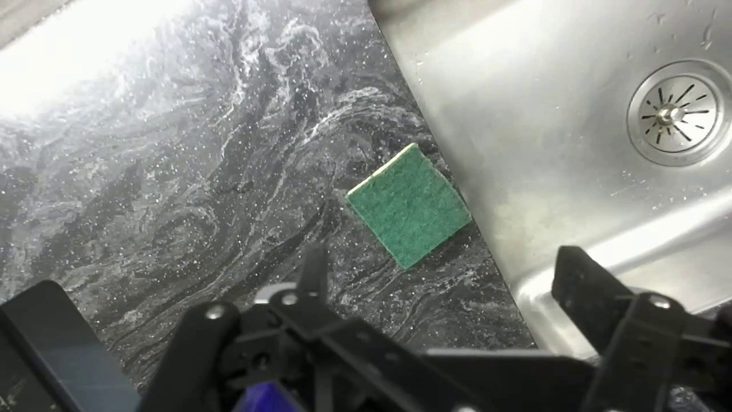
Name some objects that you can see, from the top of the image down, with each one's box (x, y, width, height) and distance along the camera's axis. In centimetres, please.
1. stainless steel sink: [370, 0, 362, 357]; 47.2 cm
2. metal sink strainer: [628, 61, 103, 105]; 47.2 cm
3. green sponge: [347, 143, 124, 125]; 34.0 cm

